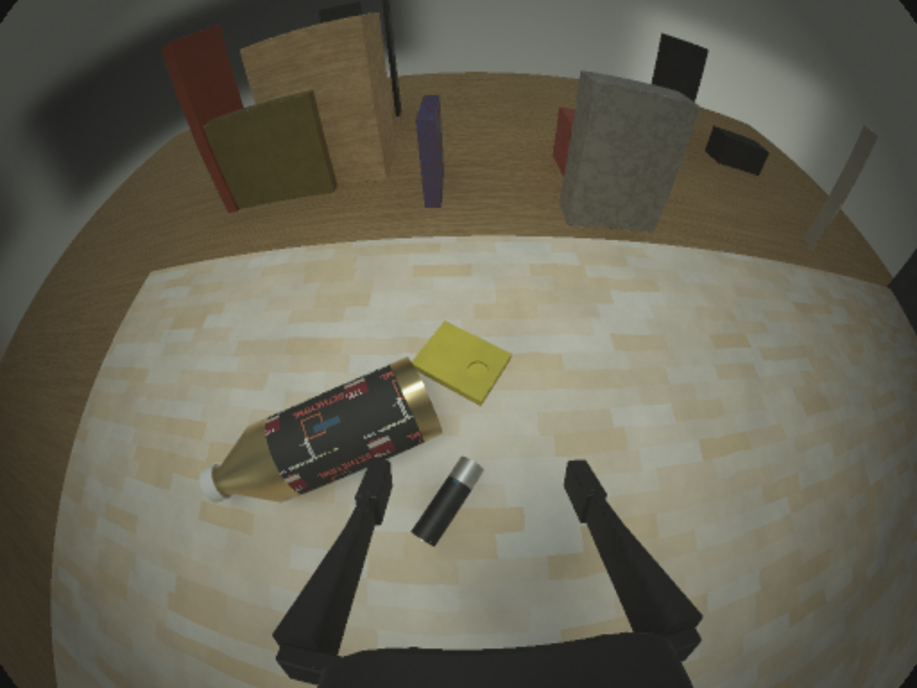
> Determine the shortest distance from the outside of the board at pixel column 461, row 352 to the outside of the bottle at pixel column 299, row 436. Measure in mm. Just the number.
14
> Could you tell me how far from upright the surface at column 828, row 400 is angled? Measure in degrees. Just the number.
90
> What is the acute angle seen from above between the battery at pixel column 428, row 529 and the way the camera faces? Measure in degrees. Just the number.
34
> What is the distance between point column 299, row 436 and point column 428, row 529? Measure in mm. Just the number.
109
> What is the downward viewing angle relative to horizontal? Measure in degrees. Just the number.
56
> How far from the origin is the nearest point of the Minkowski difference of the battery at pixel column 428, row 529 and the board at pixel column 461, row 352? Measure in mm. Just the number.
50
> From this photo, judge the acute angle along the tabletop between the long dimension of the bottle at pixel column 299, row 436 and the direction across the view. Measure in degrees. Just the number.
27
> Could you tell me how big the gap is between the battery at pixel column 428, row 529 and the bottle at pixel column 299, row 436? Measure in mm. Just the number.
22
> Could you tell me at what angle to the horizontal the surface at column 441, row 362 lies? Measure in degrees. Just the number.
0
